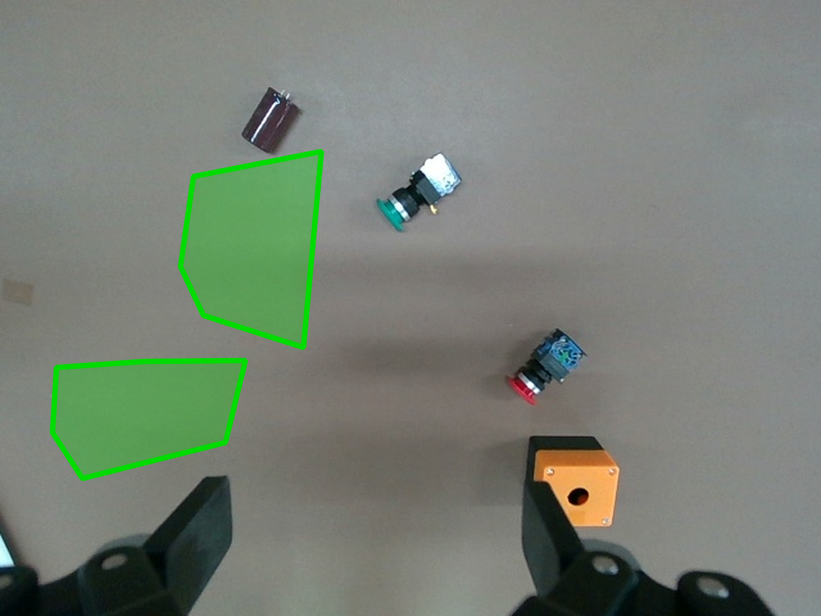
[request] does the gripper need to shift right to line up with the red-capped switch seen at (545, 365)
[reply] yes
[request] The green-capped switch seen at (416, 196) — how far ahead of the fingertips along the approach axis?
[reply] roughly 0.324 m
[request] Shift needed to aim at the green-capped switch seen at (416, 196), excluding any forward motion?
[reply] 0.016 m to the right, 0.130 m up
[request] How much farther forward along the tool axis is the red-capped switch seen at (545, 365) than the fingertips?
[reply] roughly 0.339 m
